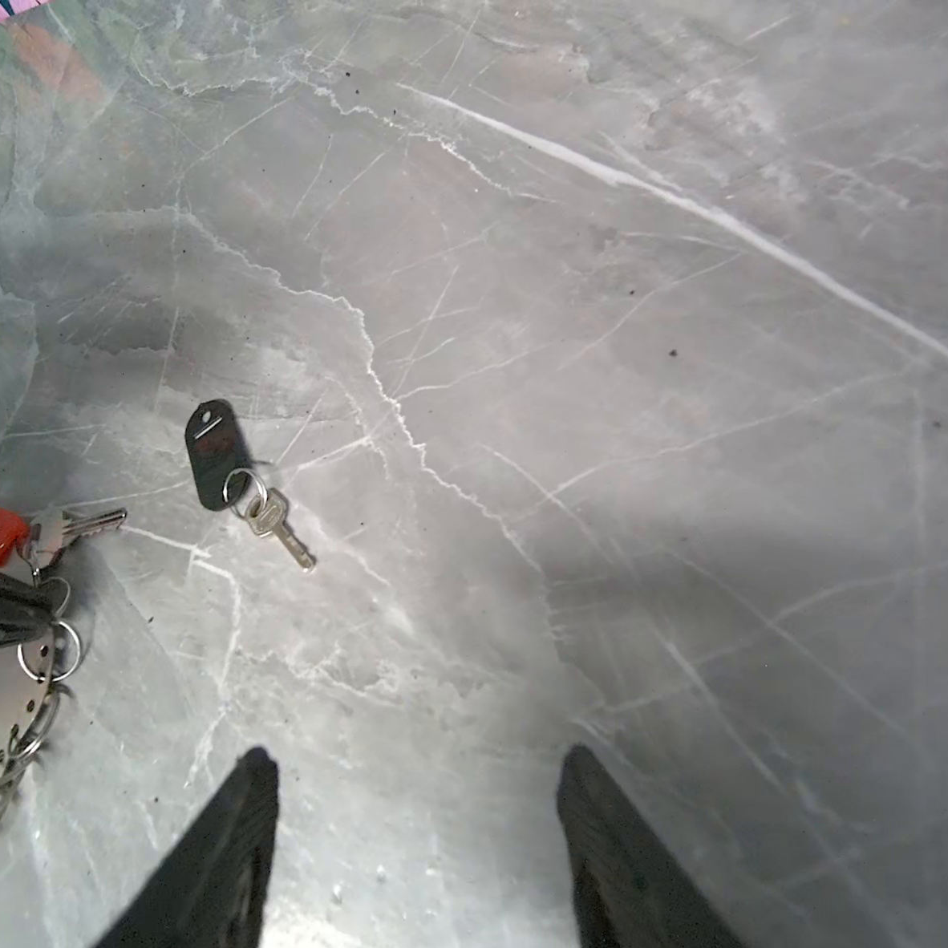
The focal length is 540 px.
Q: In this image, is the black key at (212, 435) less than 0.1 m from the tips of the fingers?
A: No
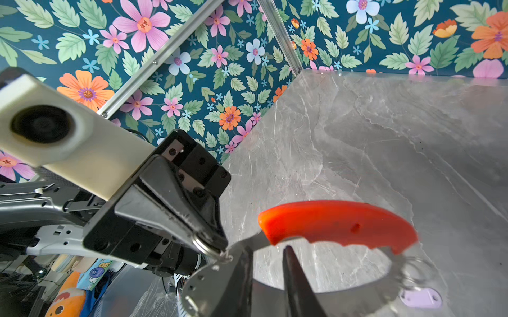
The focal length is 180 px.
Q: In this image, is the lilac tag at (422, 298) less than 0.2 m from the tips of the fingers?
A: No
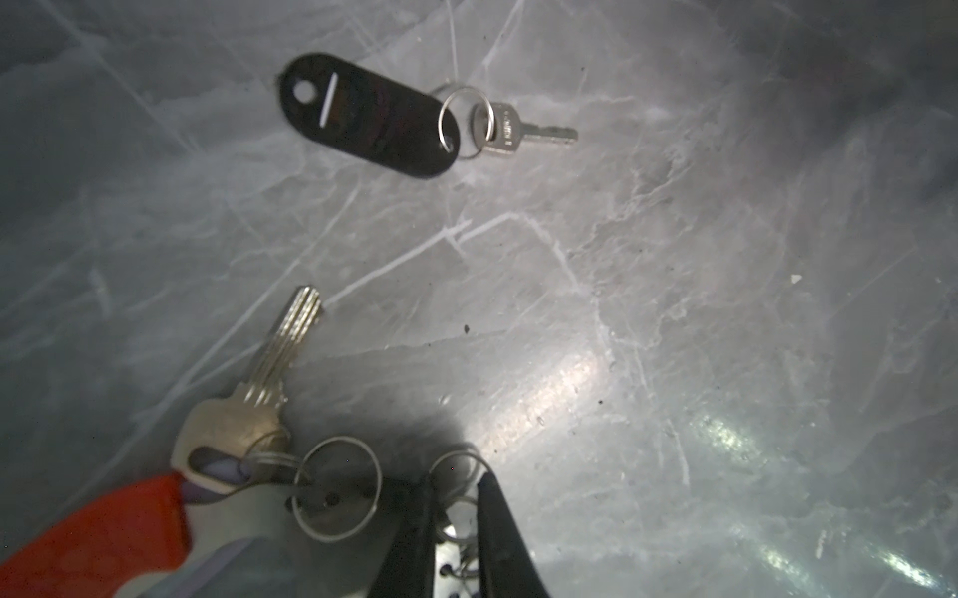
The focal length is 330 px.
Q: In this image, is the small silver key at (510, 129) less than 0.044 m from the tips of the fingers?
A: No
